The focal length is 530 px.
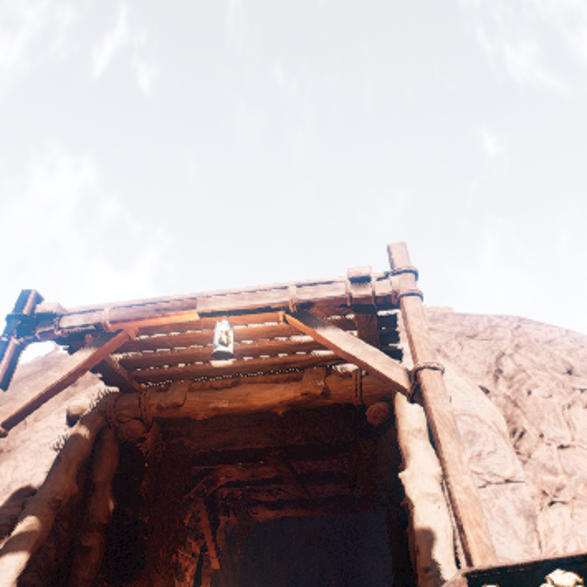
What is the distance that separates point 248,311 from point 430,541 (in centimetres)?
308

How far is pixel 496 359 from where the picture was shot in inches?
346

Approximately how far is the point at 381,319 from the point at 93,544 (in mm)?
5041

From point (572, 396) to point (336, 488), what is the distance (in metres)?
6.98

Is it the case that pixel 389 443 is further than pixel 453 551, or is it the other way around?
pixel 389 443

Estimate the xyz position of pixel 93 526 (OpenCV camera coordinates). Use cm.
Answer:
(-281, 332, 757)

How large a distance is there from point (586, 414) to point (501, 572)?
4.35 m

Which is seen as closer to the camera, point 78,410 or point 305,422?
point 78,410

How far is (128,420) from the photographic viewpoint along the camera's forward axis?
26.8 ft

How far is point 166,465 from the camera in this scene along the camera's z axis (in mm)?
8591

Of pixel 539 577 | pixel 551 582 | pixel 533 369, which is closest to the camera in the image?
pixel 551 582

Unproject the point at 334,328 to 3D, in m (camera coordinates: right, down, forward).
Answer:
(0.47, 0.41, 5.87)

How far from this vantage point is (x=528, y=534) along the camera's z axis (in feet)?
17.9

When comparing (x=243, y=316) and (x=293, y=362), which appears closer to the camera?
(x=243, y=316)

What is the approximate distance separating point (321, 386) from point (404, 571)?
131 inches

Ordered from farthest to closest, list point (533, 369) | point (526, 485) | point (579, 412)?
point (533, 369)
point (579, 412)
point (526, 485)

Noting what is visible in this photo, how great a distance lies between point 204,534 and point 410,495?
23.3ft

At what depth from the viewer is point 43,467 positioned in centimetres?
762

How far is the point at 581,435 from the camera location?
6674 mm

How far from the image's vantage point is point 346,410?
8.35m

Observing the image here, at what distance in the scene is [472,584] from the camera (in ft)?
12.5

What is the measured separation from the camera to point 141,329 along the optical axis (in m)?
7.07

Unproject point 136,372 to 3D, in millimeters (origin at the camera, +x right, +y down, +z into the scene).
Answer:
(-2372, 1242, 8134)
